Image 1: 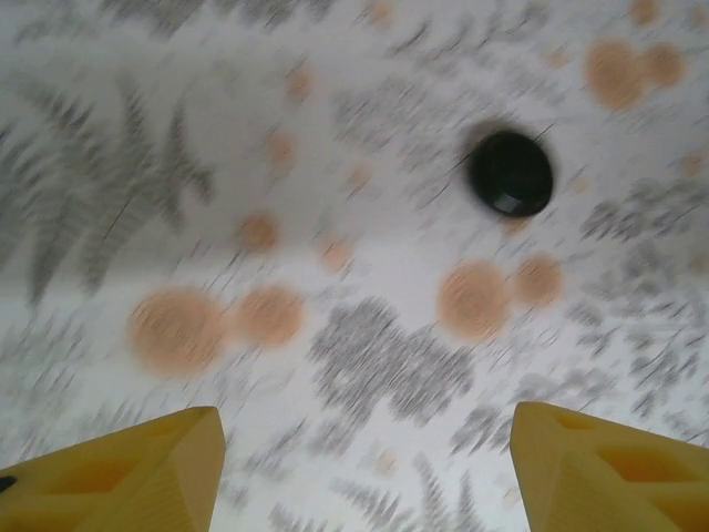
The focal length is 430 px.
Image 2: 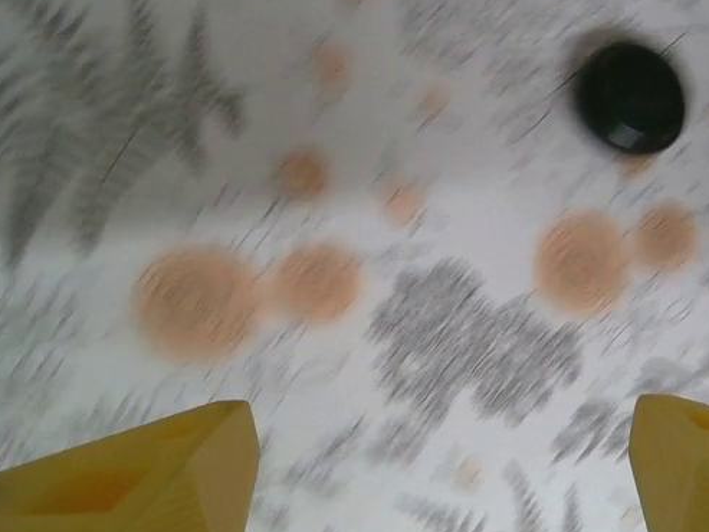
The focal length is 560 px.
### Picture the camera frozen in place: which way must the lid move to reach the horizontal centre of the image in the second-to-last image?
left

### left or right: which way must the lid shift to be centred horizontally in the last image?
left

